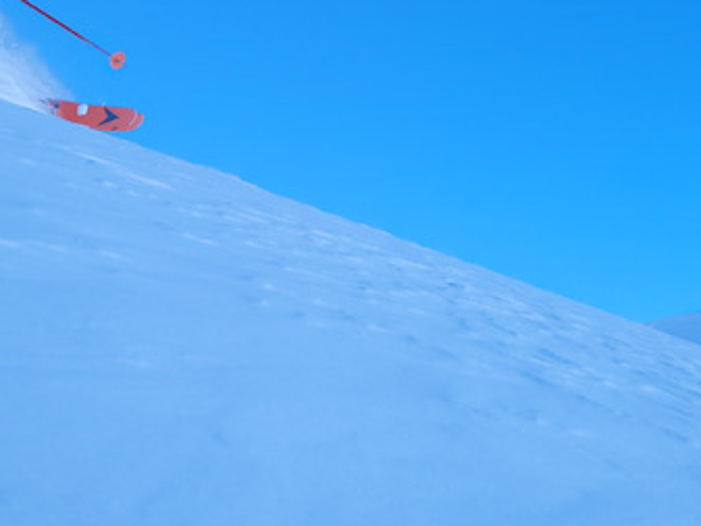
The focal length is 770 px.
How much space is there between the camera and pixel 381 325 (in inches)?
143

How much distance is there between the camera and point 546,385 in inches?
134

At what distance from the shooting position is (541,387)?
10.9 feet

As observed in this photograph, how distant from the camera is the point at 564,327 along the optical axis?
571 cm

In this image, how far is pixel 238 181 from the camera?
27.3 ft

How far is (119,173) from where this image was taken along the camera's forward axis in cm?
551
